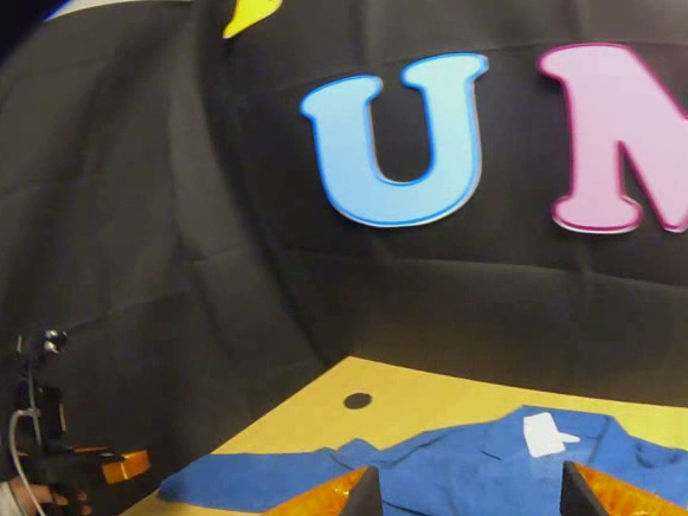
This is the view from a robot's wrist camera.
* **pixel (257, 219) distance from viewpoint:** 0.838 m.
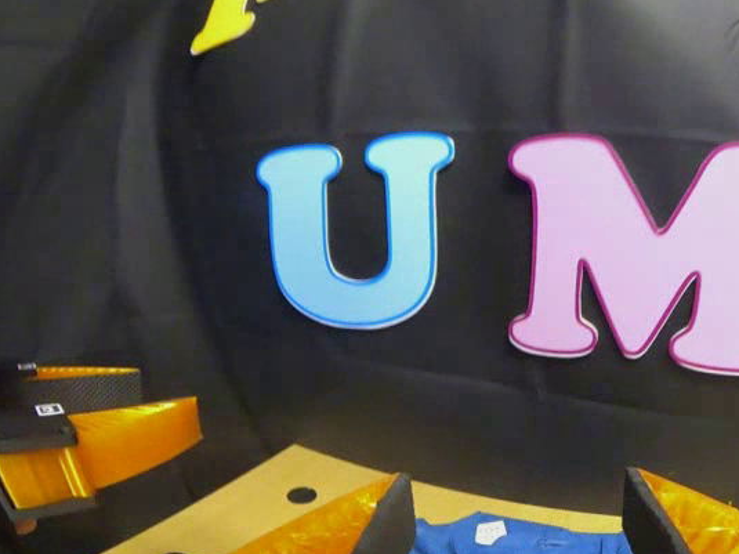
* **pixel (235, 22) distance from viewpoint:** 0.689 m.
